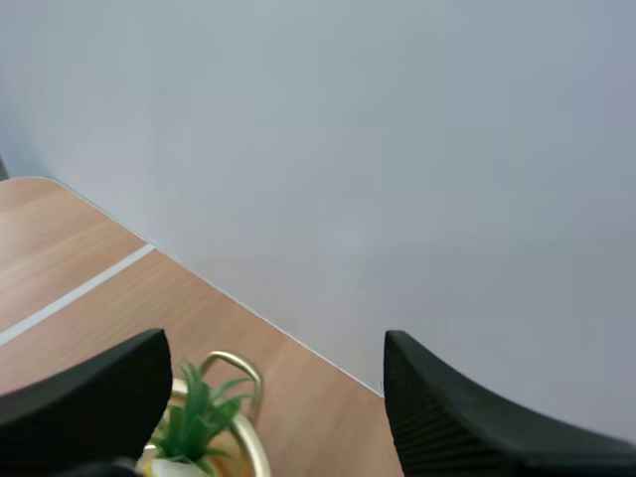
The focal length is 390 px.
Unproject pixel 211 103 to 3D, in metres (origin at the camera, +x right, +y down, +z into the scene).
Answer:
(-0.084, -0.107, 0.296)

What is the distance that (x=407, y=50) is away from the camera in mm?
200

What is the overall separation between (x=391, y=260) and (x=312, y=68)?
0.464ft

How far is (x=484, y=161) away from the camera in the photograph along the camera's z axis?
8.25 inches

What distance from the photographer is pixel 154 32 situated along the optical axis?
287mm

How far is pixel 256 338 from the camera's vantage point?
40.0 cm

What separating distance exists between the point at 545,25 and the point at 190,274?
0.397 meters

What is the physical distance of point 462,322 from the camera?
27.8cm

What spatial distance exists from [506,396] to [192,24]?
0.356 metres

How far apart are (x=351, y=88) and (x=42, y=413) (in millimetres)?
214

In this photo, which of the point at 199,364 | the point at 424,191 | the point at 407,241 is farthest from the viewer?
the point at 199,364

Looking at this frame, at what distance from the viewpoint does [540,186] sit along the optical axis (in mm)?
201

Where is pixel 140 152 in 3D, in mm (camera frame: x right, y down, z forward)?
(-178, -89, 379)

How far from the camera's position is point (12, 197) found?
47.4 centimetres

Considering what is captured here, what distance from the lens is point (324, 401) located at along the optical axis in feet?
1.196

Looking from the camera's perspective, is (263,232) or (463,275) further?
(263,232)

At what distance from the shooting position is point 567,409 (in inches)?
10.60

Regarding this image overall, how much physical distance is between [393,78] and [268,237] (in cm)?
17.9

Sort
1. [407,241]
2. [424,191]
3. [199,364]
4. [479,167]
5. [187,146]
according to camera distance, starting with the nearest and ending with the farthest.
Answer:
[479,167]
[424,191]
[407,241]
[187,146]
[199,364]

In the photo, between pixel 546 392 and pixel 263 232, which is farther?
pixel 263 232

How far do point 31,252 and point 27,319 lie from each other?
0.303 ft

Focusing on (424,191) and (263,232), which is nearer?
(424,191)

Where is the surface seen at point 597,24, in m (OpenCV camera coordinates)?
(0.113, -0.089, 0.156)
